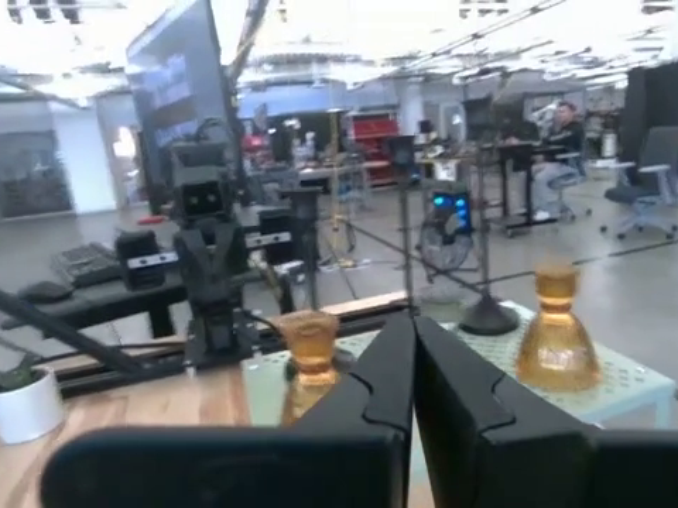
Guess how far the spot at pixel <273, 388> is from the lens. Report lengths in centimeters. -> Approx. 40.4 cm
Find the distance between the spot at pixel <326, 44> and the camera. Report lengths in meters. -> Approx. 5.116 m
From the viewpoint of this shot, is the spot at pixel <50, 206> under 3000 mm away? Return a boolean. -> False
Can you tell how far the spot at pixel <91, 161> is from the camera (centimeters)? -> Approx. 491.8 cm
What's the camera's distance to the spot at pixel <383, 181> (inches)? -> Approx. 222.4 in
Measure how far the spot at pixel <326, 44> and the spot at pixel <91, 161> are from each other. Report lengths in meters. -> Approx. 2.786 m
